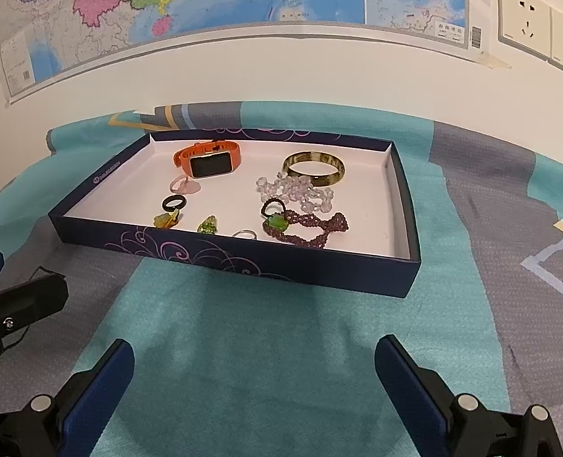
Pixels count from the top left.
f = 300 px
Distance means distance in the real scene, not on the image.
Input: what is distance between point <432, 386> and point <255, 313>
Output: 4.5 inches.
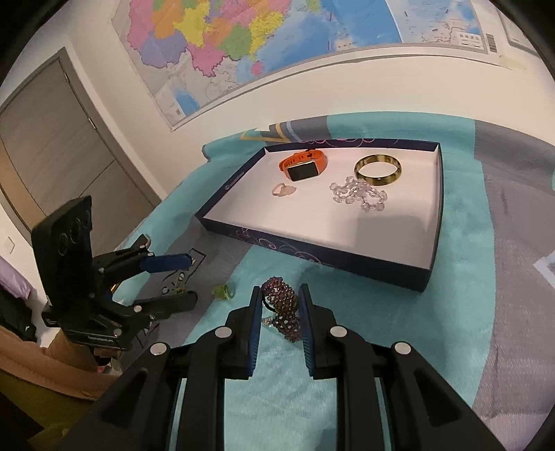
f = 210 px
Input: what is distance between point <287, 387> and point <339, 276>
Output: 3.9 inches.
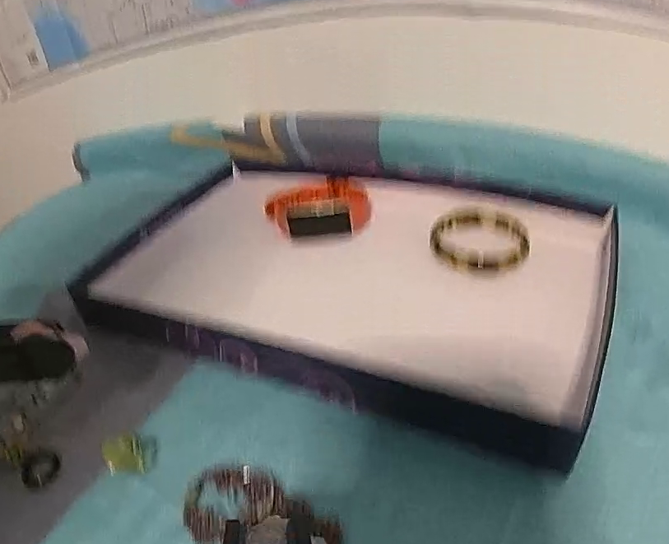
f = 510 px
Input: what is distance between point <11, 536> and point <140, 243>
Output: 8.6 inches.
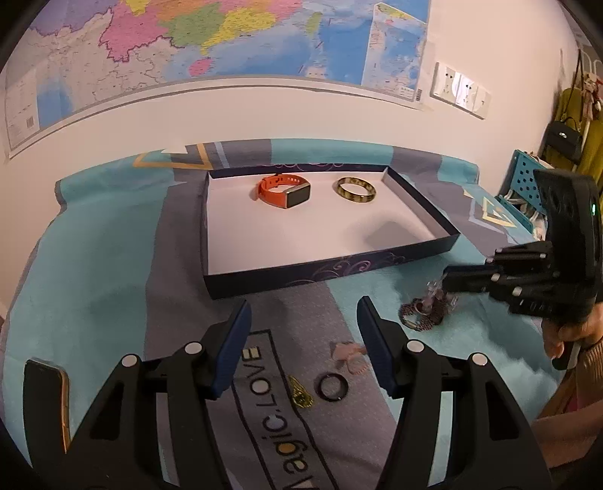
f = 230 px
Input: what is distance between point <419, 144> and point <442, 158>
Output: 3.5 inches.
